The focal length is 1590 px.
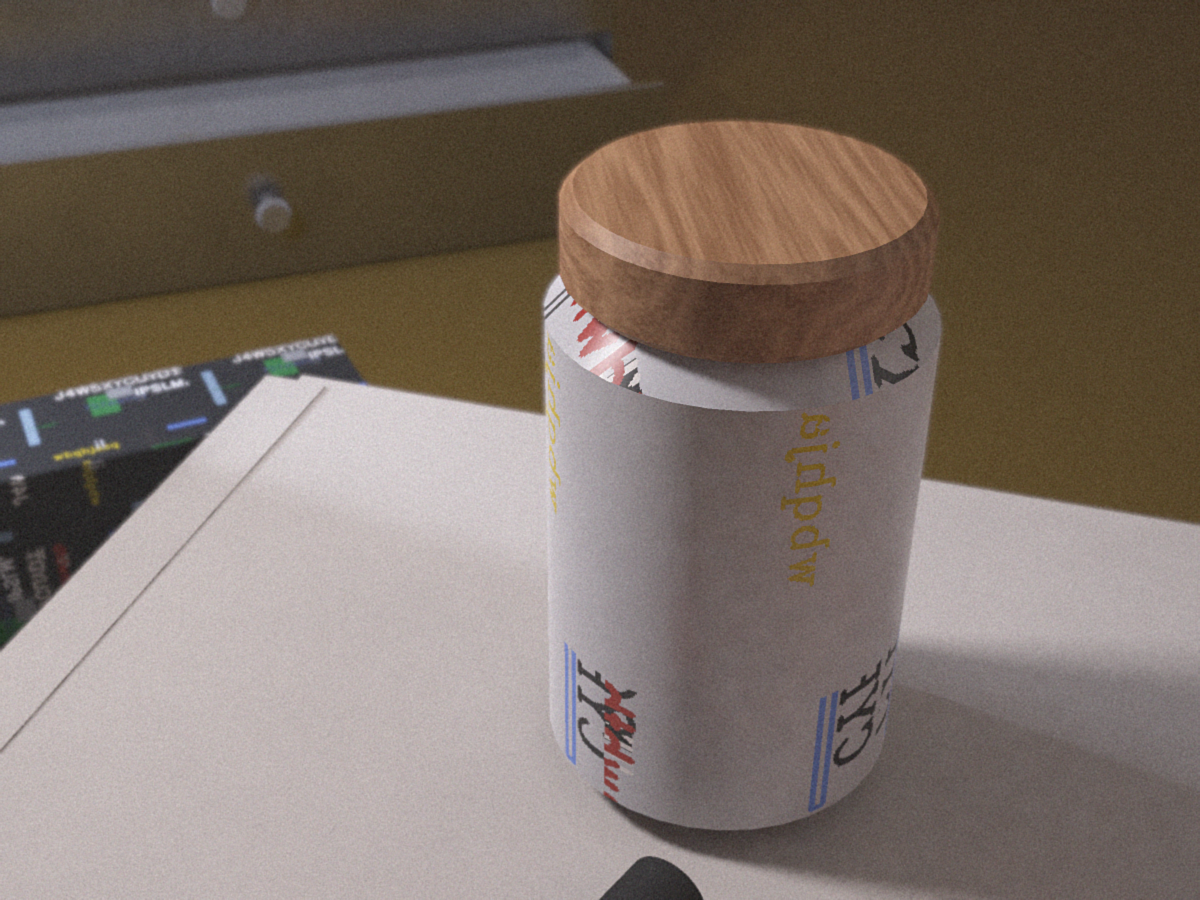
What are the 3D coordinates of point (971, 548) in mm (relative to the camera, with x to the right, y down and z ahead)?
(78, 21, 336)

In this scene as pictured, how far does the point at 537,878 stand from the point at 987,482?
2.902ft

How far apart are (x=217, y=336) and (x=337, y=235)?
0.474 feet

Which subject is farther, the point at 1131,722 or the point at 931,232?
the point at 1131,722

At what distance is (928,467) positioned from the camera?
111.3 centimetres

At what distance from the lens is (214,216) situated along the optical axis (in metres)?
1.30

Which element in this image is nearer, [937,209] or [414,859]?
[937,209]

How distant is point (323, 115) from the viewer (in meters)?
1.49

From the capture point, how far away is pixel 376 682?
0.981ft

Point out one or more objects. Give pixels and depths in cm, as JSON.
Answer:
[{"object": "jar", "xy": [734, 463], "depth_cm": 22.1}]

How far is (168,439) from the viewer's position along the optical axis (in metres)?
0.62

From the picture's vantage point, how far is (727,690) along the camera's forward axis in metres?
0.24

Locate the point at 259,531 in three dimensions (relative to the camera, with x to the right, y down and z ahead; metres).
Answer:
(-0.073, 0.017, 0.339)

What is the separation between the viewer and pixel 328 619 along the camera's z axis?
12.39 inches

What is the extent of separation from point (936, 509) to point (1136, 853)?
0.331 ft

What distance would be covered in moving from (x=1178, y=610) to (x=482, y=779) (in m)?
0.14

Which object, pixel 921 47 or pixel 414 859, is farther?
pixel 921 47

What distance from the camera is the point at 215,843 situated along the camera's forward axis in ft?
0.87
